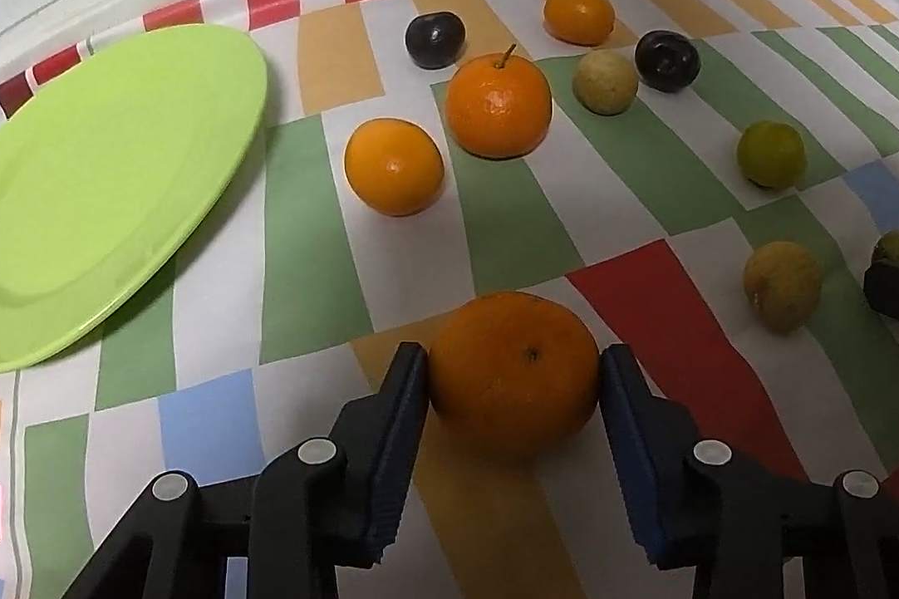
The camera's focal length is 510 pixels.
Measure the width of the large orange at column 512, row 365 from the image. Roughly is fine. Use a full sentence.
The real width of the large orange at column 512, row 365 is roughly 4cm.

Now find how far the green fruit at column 770, row 152 is from the green plate at column 96, row 182. Roughly is fine. Use a full sentence.
Between the green plate at column 96, row 182 and the green fruit at column 770, row 152, the distance is 29cm.

Need to know the nearer one: the large orange at column 512, row 365 or the green fruit at column 770, row 152. Use a full sentence.
Measured from the camera, the closer of the large orange at column 512, row 365 and the green fruit at column 770, row 152 is the large orange.

